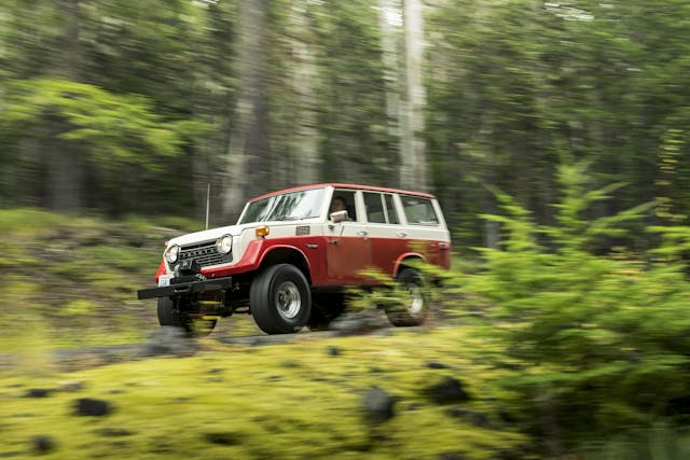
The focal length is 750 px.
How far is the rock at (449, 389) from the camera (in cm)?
517.6
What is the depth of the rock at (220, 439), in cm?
412.9
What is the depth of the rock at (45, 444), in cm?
383.0
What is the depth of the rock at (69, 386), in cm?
478.5
